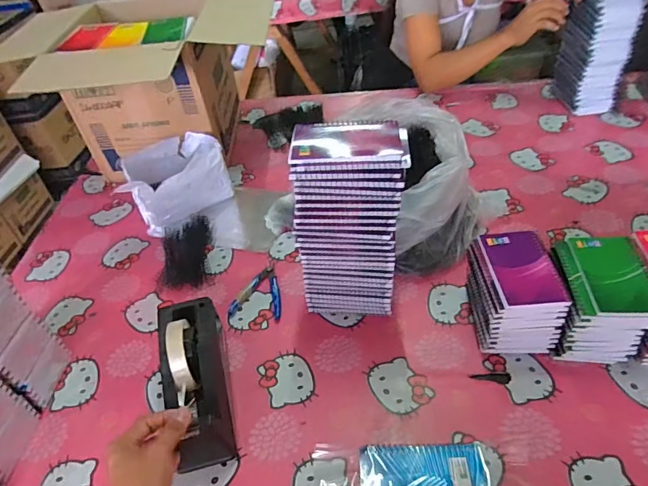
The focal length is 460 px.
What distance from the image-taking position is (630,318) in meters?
0.57

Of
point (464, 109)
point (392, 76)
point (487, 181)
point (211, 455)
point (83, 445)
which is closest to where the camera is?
point (211, 455)

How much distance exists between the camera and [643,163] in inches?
37.08

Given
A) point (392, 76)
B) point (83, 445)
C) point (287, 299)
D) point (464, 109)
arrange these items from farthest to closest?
point (392, 76)
point (464, 109)
point (287, 299)
point (83, 445)

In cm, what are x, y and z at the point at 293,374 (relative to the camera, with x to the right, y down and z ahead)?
(-4.4, 18.9, 65.6)

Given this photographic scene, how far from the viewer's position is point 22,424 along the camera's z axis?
0.61 m

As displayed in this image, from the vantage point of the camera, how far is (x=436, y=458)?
50.1 cm

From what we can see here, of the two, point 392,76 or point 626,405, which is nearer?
point 626,405

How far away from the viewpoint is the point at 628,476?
1.732 feet

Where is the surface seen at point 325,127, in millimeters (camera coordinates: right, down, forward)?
(2, -151, 597)

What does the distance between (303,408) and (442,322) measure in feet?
0.81

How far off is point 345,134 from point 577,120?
776mm

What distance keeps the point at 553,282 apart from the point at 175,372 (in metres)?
0.49

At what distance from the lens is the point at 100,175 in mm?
1067

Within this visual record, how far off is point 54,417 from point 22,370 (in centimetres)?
8.3

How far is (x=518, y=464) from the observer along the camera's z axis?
1.788 feet

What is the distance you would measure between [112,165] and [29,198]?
157.8 centimetres

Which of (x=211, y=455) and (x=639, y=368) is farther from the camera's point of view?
(x=639, y=368)

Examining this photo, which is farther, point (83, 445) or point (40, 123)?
point (40, 123)

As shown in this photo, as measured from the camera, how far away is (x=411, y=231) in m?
0.72

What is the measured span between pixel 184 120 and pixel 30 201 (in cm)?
175.9

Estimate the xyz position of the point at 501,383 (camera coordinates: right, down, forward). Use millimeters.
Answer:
(240, 190, 617)

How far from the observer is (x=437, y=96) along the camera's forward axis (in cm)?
122.0
